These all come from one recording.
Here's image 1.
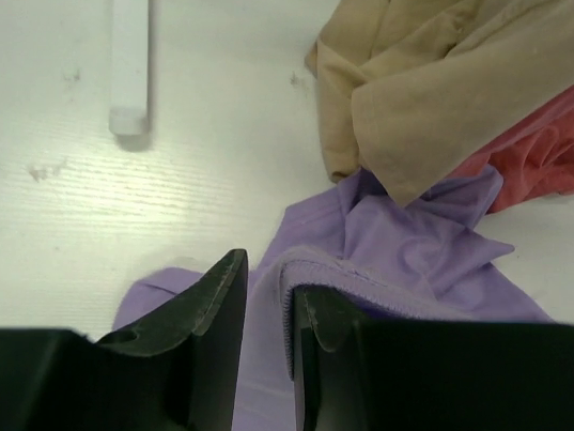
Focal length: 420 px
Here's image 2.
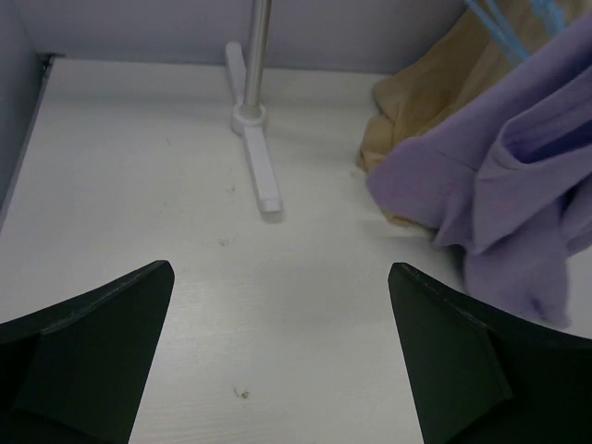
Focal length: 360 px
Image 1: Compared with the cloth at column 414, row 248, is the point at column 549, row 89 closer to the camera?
yes
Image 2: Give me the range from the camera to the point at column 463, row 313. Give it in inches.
approx. 3.4 in
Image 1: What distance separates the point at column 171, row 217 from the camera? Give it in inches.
approx. 13.5 in
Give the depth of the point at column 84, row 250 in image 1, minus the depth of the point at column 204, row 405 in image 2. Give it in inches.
-2.2 in
